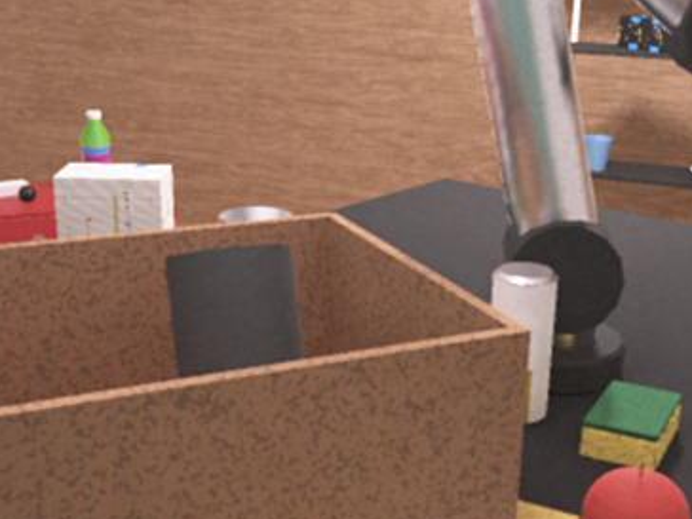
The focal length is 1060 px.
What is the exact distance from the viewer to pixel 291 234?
88.1 cm

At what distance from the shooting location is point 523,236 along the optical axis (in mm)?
953

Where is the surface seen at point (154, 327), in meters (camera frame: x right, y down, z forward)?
(-0.153, 0.055, 0.854)

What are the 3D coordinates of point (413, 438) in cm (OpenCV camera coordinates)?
(4.0, 10.7, 62.7)

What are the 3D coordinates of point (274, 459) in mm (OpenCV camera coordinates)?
(-40, 112, 591)

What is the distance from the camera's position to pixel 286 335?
69.7 centimetres

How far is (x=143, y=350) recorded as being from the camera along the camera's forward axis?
85.6 centimetres

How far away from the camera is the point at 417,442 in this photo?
2.065ft

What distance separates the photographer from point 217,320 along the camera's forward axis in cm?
68.1

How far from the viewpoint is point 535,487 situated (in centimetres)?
80.0

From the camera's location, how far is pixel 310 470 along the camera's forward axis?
60.4 centimetres

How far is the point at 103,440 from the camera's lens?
1.790 ft
